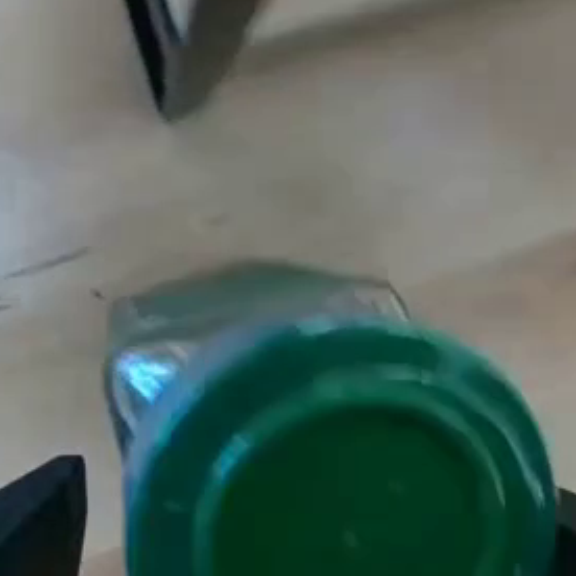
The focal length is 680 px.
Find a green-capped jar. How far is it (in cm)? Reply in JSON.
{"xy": [334, 522], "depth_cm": 6.6}
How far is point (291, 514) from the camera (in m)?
0.065
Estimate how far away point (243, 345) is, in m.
0.064
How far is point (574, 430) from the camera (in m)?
0.186
